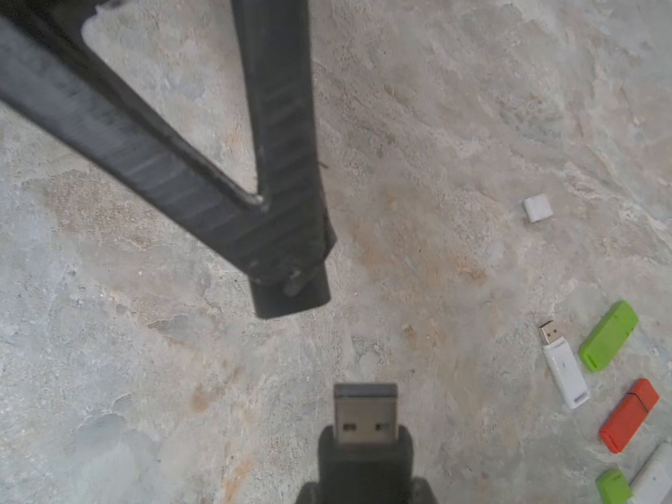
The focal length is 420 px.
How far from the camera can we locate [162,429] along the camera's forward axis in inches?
8.44

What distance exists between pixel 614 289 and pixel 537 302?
76 millimetres

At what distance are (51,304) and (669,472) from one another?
0.402m

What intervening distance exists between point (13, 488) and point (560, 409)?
1.015 ft

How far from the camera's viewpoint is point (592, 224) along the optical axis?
316 millimetres

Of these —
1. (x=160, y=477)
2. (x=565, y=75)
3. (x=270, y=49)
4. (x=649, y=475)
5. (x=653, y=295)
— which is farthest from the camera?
(x=565, y=75)

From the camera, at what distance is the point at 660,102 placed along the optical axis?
1.193 feet

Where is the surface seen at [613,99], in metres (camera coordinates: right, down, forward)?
(0.242, -0.123, 0.349)

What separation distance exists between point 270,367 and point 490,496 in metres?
0.154

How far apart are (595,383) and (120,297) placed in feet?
1.019

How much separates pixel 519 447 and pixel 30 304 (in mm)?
287

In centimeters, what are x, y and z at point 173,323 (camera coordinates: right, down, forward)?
(-8.5, 3.6, 22.7)

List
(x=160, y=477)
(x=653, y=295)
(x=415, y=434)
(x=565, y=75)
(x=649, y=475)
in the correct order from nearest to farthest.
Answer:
(x=160, y=477), (x=415, y=434), (x=649, y=475), (x=653, y=295), (x=565, y=75)

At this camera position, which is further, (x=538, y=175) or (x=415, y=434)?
(x=538, y=175)

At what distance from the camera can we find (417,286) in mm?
268

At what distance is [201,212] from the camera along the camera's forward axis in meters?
0.078

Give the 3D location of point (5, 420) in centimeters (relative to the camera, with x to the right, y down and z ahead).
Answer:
(-15.1, 7.2, 20.0)

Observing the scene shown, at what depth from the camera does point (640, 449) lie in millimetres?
283

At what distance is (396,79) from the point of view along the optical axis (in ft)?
0.982

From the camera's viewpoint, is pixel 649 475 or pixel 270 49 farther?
pixel 649 475

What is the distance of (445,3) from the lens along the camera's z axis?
32.5 cm

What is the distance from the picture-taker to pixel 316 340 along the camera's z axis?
0.244 meters

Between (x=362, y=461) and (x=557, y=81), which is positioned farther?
(x=557, y=81)
